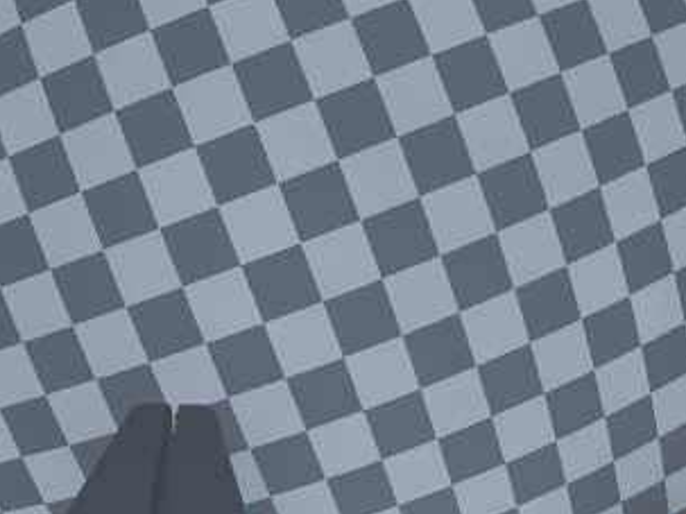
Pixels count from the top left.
(1) Can you tell how far point x=44, y=252 is from the camera (centimeters)? Digits only.
Solution: 16.7
(2) Taking 8.8 cm as the threshold, is point x=526, y=417 beyond it from the camera?
Solution: yes
(3) How much distance separates the camera from point x=352, y=365 (centimeters)? Digits only.
Solution: 17.9
(4) From this vantage point, how far off is point x=238, y=225 (centimeters)? Digits only.
Solution: 17.1
(5) I want to know how far point x=352, y=365 is from point x=238, y=225. (in centimeters) Digits only.
Solution: 4.9
